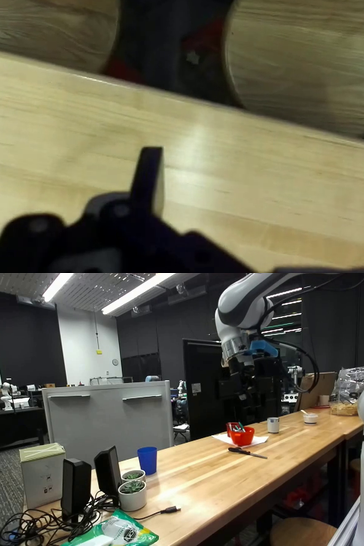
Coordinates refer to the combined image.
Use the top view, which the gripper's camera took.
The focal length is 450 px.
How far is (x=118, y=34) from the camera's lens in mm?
753

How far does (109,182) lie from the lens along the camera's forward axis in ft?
1.40

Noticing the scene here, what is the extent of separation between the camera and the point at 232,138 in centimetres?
43.0

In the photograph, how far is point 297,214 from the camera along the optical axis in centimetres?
44.0

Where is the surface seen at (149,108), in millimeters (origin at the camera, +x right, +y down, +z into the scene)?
(-30, -26, 422)

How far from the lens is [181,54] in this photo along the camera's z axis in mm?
1432

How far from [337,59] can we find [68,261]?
738 millimetres

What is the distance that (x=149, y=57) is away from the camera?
1.43m

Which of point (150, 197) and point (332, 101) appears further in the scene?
point (332, 101)

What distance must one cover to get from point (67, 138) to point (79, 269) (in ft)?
1.04

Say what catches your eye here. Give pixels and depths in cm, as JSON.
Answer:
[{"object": "wooden table", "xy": [57, 138], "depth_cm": 41.9}]

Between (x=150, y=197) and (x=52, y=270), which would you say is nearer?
(x=52, y=270)

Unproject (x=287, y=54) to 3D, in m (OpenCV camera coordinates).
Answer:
(0.182, -0.140, 0.760)

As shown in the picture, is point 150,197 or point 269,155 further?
point 269,155

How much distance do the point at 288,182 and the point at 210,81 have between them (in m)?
1.03

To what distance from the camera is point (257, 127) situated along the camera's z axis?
432 millimetres

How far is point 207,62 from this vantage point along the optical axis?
1438 millimetres
